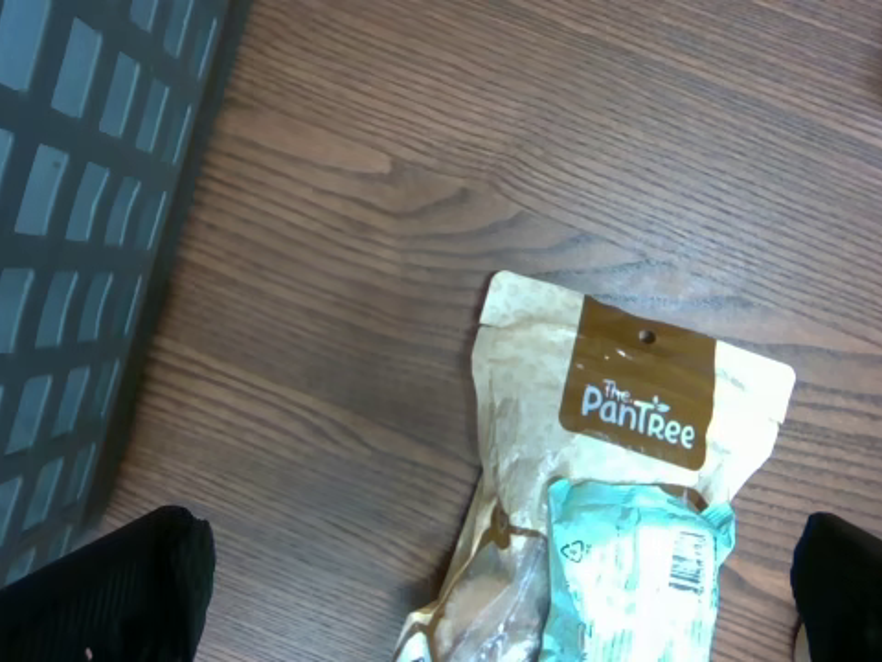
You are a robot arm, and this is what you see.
The off-center distance of the brown snack bag @ 621,401 from the gripper centerline is 5.7 centimeters right.
For the tool tip to get to the barcode @ 691,548, move it 8.1 centimeters right, 11.0 centimeters down and 10.5 centimeters forward.
The brown snack bag @ 621,401 has a depth from the camera of 25.8 centimeters.
